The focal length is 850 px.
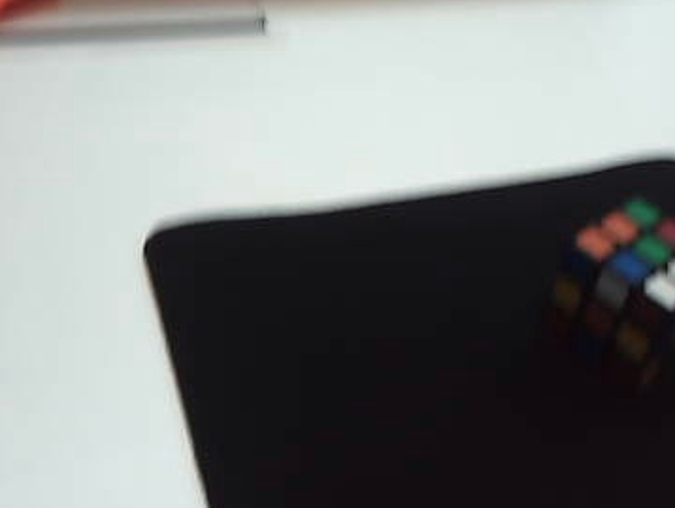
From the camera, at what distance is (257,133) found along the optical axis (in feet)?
1.774

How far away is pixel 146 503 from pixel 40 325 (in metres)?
0.110

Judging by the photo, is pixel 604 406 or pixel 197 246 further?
pixel 197 246

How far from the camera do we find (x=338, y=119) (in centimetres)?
56.1

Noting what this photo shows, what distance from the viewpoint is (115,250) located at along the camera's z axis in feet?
1.477

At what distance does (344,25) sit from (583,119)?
196 millimetres

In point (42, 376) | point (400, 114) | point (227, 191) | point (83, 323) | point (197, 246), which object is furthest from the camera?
point (400, 114)

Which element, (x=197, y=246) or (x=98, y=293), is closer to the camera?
(x=98, y=293)

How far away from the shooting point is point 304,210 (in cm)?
48.6

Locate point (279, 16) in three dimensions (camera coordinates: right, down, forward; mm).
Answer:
(-44, -183, 656)

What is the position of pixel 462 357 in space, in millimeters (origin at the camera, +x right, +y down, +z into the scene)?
(61, 50, 416)

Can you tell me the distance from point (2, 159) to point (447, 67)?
1.031ft

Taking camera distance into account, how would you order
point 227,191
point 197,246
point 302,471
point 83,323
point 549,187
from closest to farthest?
point 302,471 < point 83,323 < point 197,246 < point 227,191 < point 549,187

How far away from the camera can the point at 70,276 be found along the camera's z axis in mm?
433

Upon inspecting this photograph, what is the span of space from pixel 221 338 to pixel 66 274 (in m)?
0.089

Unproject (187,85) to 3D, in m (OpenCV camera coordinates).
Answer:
(-0.100, -0.112, 0.571)

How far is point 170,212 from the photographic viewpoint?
0.477m

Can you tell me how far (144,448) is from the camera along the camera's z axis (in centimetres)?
36.6

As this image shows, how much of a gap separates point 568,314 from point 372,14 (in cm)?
34.9

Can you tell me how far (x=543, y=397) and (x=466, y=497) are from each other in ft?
0.231

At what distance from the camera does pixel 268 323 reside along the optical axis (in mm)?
420

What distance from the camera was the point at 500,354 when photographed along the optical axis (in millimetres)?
420
